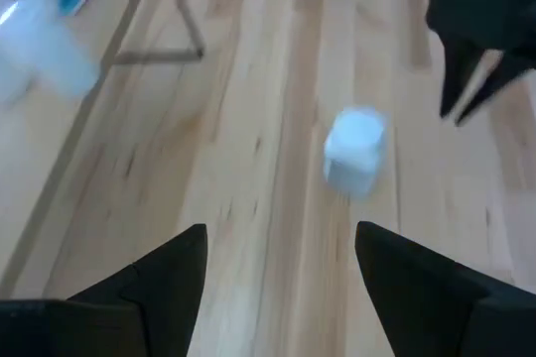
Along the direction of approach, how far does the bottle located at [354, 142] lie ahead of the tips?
Close to 0.152 metres.

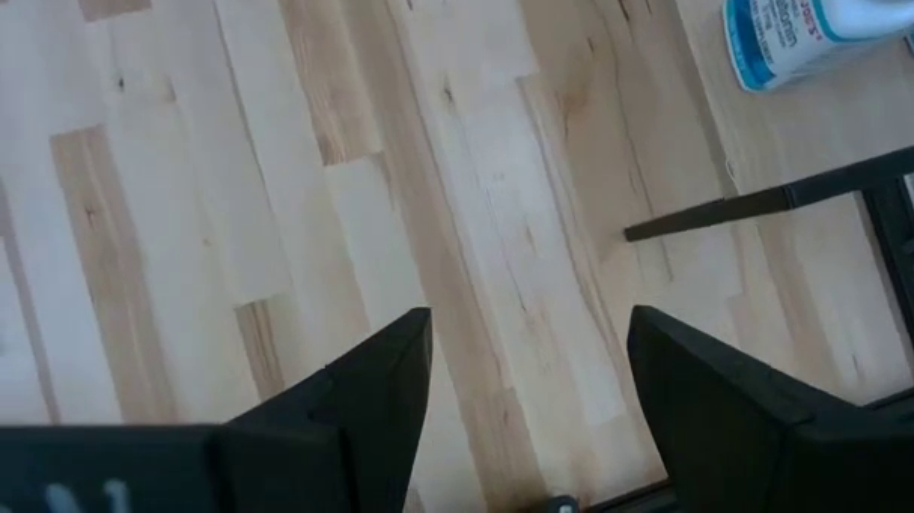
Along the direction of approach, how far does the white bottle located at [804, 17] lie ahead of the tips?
Close to 0.107 metres.

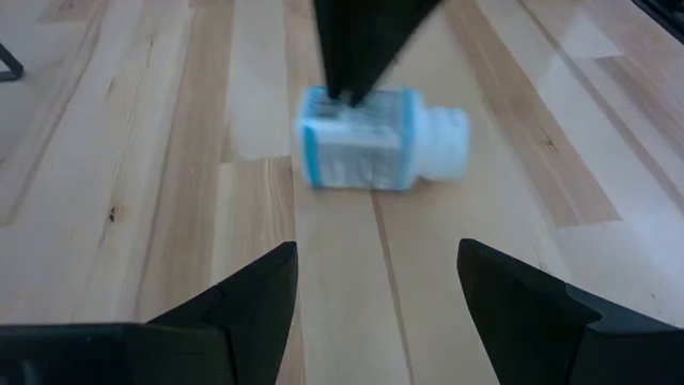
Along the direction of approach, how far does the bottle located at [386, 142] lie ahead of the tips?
Close to 0.073 metres.

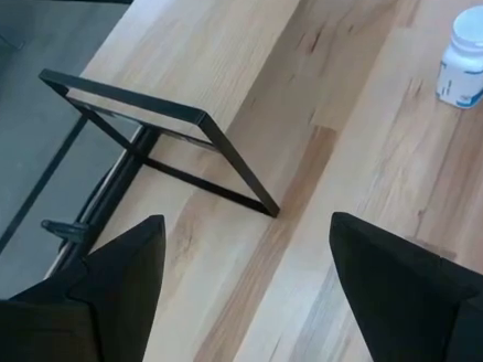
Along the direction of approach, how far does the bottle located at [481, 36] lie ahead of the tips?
Close to 0.202 metres.

